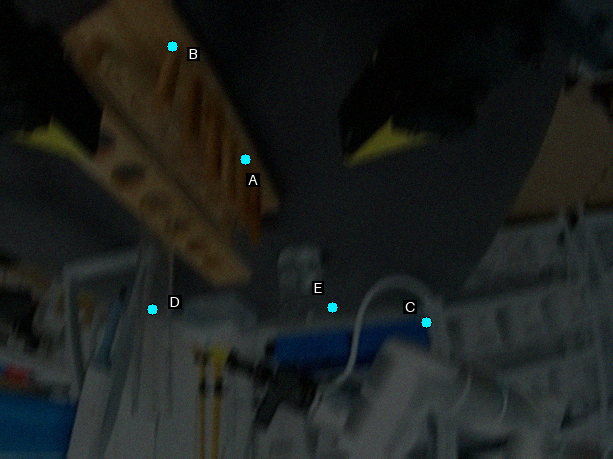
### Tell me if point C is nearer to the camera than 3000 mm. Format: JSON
{"value": true}

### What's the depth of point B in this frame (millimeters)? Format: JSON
{"value_mm": 169}

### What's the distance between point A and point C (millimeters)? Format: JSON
{"value_mm": 1718}

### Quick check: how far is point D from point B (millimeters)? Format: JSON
{"value_mm": 153}

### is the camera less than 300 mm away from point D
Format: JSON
{"value": true}

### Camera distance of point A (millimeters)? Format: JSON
{"value_mm": 271}

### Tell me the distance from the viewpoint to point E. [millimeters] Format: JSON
{"value_mm": 693}

